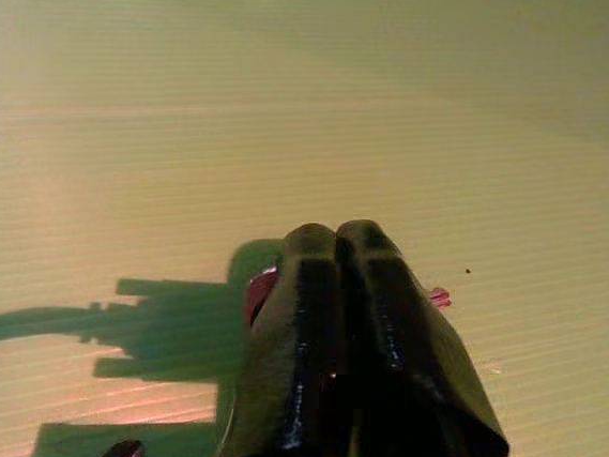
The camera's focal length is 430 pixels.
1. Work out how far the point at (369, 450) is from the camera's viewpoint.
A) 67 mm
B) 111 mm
A)
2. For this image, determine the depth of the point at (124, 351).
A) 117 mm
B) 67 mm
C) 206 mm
A)
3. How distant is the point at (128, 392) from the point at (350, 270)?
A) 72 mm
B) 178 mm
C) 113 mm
A)
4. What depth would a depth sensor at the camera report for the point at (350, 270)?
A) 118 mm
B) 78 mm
B)
